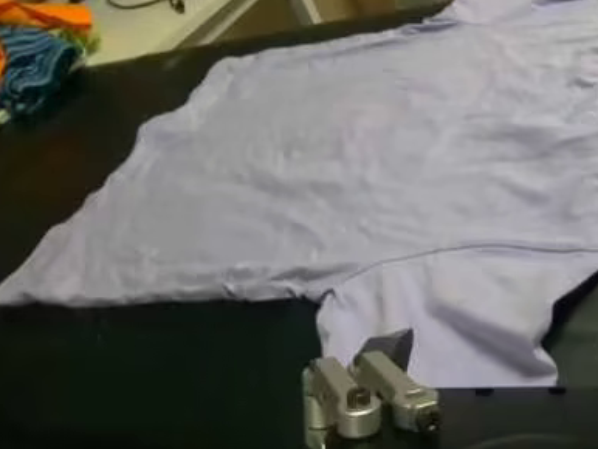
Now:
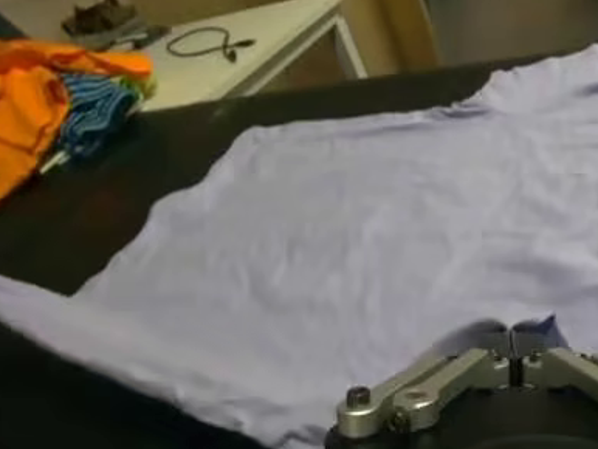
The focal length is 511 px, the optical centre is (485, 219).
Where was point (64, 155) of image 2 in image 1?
[5, 114]
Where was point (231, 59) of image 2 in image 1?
[179, 10]
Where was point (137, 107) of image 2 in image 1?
[80, 62]
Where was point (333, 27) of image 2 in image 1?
out of view
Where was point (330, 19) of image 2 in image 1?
out of view
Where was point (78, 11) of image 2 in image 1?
out of view
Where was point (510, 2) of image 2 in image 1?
out of view
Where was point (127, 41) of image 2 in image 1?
out of view
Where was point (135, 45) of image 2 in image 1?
out of view
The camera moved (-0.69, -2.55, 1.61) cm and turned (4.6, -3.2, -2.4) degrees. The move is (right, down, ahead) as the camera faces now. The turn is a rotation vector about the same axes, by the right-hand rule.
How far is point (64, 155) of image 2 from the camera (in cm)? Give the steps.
Same point in image 1: (5, 114)
Lens distortion: too large to triangulate
Depth by eye ~ 83.4 cm
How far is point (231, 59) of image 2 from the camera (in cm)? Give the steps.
Same point in image 1: (179, 10)
Lens distortion: small
Without the rotation = (179, 10) rotated by (-4.6, 3.2, 2.4) degrees = (232, 51)
Parallax in y = 51 - 59 = -8 px, too small to triangulate
Depth by eye ~ 103.5 cm
